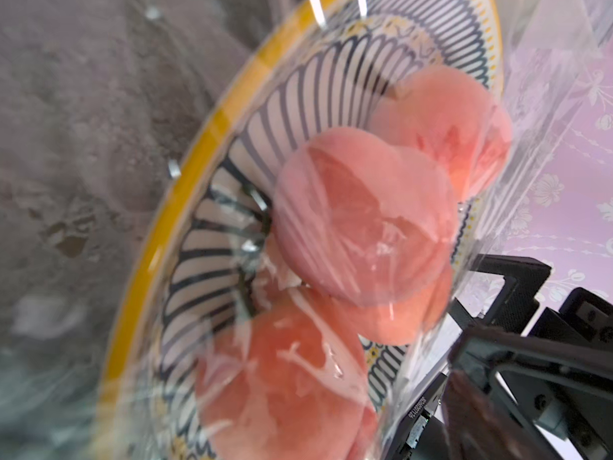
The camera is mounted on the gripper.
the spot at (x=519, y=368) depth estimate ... 124 millimetres
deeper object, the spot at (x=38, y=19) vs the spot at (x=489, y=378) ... The spot at (x=489, y=378)
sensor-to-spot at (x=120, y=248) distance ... 86 millimetres
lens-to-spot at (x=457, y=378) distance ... 95 millimetres
